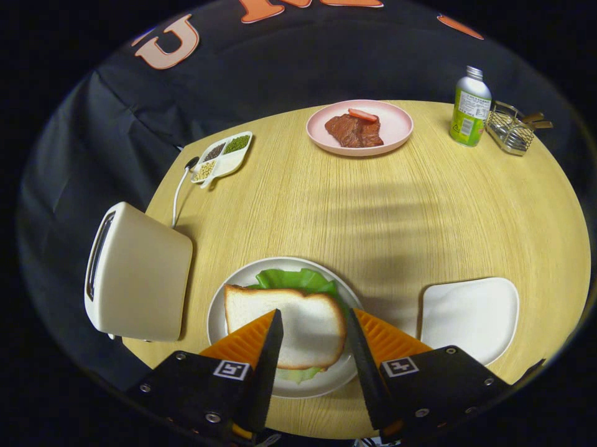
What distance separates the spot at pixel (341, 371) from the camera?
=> 16.3 centimeters
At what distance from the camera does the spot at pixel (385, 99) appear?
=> 45.7 centimeters
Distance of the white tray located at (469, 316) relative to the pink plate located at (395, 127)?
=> 40.0 centimeters
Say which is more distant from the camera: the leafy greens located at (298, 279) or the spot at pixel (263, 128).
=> the spot at pixel (263, 128)
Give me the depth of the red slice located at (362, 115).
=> 33.2 centimeters
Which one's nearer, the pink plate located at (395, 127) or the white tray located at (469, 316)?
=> the white tray
